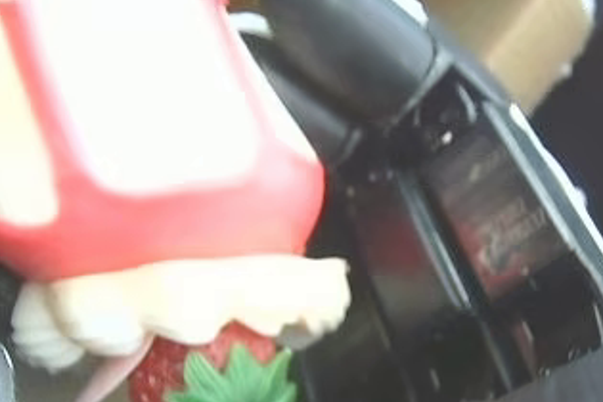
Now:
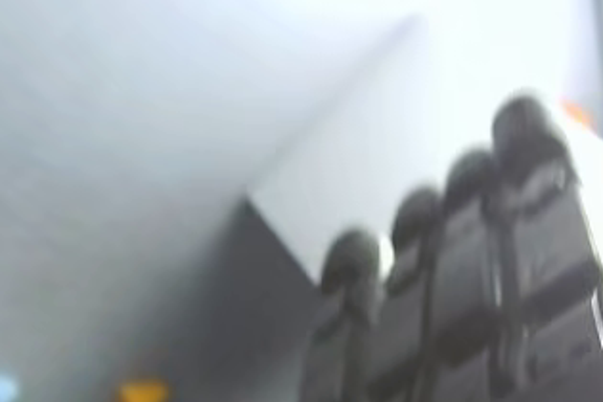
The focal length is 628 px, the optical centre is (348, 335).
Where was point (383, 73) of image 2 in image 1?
out of view
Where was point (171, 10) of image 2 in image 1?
out of view
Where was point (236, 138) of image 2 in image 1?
out of view
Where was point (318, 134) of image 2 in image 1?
out of view
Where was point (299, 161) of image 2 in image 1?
out of view
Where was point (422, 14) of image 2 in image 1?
out of view
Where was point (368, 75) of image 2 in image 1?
out of view
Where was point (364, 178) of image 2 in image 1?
out of view
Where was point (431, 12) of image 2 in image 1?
out of view
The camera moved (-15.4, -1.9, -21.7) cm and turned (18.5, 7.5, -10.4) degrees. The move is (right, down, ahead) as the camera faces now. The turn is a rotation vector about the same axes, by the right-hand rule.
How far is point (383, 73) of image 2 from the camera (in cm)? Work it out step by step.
Same point in image 1: out of view, so can't triangulate
Depth by eye ~ 34.8 cm
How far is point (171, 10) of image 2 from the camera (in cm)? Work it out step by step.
Same point in image 1: out of view, so can't triangulate
Depth by eye ~ 26.9 cm
